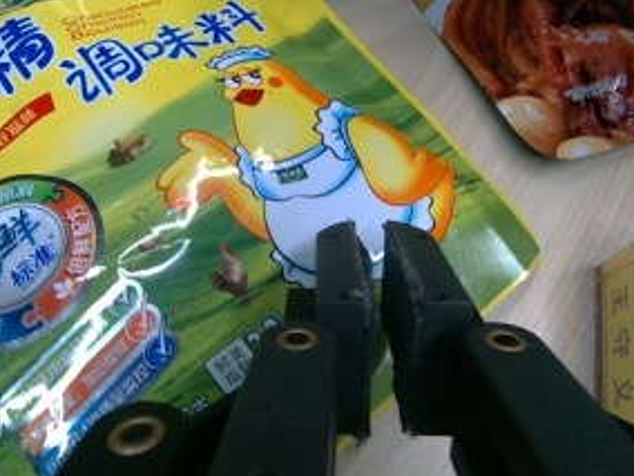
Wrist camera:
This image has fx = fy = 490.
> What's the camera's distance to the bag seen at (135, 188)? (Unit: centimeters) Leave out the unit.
11.3
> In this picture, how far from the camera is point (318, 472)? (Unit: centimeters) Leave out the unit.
4.7
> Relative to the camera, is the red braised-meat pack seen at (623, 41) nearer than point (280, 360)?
No.
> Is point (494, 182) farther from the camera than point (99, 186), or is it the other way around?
point (494, 182)
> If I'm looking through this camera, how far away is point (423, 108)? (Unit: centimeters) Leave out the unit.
14.3
